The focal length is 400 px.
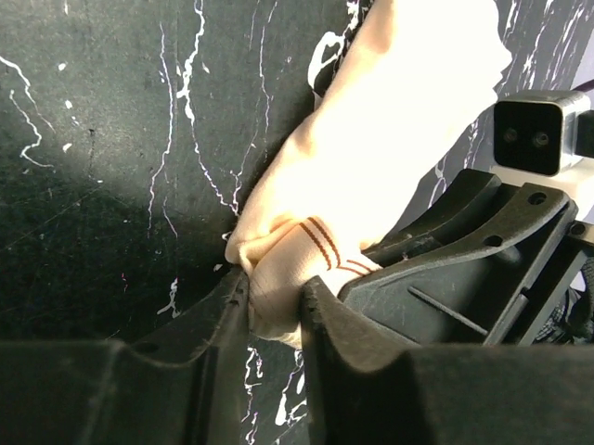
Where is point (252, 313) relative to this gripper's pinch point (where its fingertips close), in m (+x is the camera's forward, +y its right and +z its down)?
(-0.006, -0.007, 0.013)

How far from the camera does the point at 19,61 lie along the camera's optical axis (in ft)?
0.244

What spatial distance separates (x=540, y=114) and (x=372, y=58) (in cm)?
13.0

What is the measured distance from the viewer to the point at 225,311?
0.097 metres

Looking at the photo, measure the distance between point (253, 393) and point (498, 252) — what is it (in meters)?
0.135

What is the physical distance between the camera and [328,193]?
0.506 ft

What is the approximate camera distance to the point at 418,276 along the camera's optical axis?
0.181 metres

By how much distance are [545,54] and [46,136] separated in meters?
0.426

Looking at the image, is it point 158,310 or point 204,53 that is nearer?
point 204,53

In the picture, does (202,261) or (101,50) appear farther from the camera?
(202,261)

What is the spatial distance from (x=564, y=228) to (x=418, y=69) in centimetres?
11.2

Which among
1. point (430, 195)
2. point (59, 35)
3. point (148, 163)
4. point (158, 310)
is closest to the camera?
point (59, 35)

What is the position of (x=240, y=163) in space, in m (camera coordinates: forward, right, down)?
(0.130, -0.018, -0.019)

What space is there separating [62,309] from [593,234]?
0.223 metres

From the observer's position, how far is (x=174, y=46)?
0.320ft

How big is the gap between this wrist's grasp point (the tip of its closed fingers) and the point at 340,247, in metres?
0.027

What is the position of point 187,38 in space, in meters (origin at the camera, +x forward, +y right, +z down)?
(0.099, -0.028, -0.046)

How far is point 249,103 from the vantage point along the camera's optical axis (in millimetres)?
123

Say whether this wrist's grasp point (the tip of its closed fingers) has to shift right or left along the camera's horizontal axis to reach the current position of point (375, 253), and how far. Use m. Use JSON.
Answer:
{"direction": "right", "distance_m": 0.046}

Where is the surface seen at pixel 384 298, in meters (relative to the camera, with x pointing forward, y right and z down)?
(0.174, 0.038, 0.033)

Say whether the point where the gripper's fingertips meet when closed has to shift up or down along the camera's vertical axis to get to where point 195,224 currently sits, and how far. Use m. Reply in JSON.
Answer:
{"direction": "up", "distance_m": 0.018}

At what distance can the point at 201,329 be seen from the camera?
8.5cm

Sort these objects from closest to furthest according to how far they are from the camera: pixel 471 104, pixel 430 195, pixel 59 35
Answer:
pixel 59 35 < pixel 471 104 < pixel 430 195

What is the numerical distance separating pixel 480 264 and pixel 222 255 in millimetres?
130

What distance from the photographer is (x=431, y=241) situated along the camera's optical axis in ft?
0.671

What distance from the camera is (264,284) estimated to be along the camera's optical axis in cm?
14.1

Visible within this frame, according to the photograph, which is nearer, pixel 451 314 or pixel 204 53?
pixel 204 53
